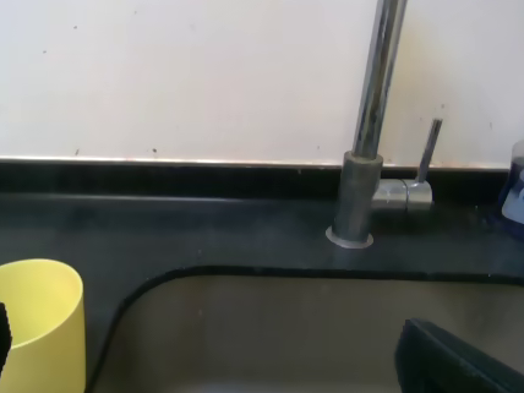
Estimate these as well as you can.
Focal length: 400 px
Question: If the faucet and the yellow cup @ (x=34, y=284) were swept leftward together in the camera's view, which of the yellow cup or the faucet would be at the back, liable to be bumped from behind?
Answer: the faucet

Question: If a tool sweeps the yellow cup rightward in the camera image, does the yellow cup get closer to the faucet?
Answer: yes

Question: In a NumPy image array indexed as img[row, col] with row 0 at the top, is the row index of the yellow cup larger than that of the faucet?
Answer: yes

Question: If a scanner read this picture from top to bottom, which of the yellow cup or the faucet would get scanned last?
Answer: the yellow cup

